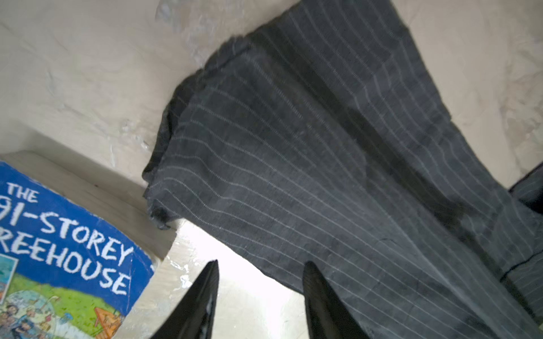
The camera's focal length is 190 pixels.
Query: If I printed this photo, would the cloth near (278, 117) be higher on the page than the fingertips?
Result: Yes.
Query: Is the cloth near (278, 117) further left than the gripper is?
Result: No
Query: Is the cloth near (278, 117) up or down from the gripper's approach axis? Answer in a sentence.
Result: For pointing at the cloth near (278, 117), the required vertical shift in the end effector's frame is up.
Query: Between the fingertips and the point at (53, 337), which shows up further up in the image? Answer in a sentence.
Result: The fingertips are further up in the image.
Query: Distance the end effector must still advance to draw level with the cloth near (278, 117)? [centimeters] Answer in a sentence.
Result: The approach depth from the fingertips to the cloth near (278, 117) is about 4.8 cm.
